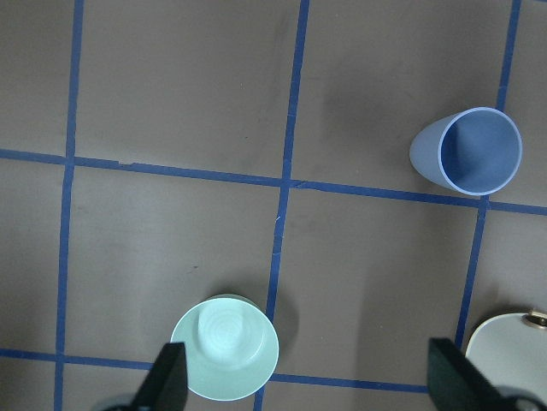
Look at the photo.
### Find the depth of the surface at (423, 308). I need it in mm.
Estimated at 486 mm.

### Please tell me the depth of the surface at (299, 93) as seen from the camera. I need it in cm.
44.8 cm.

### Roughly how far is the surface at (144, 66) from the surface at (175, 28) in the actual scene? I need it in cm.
Around 5.4 cm.

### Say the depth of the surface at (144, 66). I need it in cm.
43.9 cm from the camera.

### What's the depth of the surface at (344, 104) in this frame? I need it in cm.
Depth: 45.2 cm.

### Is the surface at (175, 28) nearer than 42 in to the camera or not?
yes

